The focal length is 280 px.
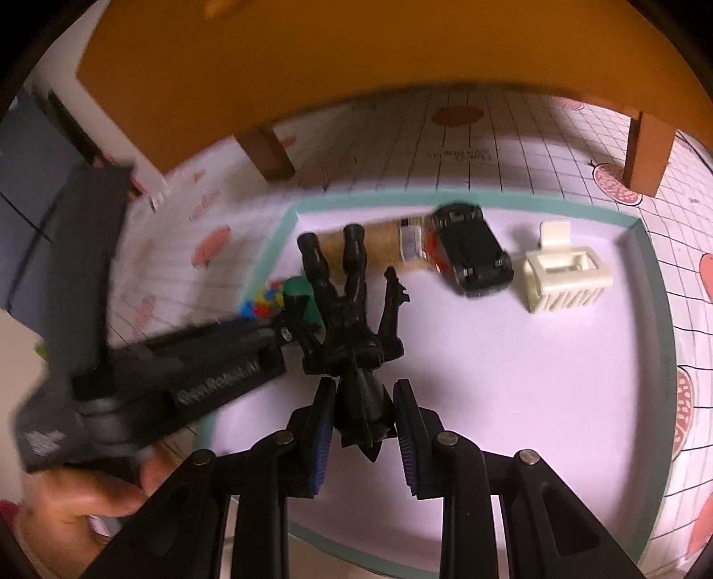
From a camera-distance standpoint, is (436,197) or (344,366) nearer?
(344,366)

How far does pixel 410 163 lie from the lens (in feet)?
0.775

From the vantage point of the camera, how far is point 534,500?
4.4 cm

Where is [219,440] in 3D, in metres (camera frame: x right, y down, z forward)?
(-0.101, 0.097, 0.167)

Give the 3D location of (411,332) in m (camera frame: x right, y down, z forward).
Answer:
(0.031, 0.014, 0.158)

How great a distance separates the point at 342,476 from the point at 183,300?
0.248m

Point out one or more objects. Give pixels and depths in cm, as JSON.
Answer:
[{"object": "black toy car", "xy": [472, 249], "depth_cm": 14.8}, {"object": "cream plastic toy", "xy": [563, 276], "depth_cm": 11.8}]

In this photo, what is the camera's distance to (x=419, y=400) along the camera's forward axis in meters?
0.140

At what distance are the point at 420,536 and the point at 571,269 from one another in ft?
0.580

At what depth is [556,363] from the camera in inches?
4.75

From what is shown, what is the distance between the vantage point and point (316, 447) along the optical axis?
0.073m

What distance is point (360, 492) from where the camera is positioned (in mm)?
125

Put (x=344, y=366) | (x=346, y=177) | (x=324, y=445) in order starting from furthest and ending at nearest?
(x=346, y=177), (x=344, y=366), (x=324, y=445)

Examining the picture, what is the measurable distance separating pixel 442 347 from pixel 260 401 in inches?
4.87

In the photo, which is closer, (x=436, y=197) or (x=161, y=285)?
(x=436, y=197)

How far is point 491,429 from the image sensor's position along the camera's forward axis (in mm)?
120

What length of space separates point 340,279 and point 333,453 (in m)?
0.111

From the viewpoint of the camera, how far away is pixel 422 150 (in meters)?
0.242
